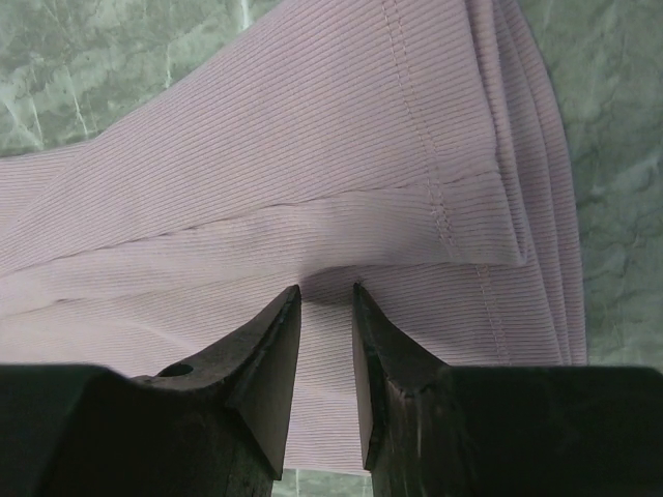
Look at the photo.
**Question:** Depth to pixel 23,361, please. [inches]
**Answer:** 8.9 inches.

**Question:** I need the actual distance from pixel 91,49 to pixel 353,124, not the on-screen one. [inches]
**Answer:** 4.1 inches.

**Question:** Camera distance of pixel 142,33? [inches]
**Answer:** 5.4 inches.

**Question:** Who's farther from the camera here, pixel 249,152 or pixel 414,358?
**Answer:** Pixel 249,152.

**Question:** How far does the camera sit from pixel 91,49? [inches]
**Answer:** 5.8 inches.

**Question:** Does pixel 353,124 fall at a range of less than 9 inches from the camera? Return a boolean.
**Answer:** True

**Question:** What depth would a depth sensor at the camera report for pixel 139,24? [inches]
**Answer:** 5.4 inches.

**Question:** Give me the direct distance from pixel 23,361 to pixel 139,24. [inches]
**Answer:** 7.8 inches.

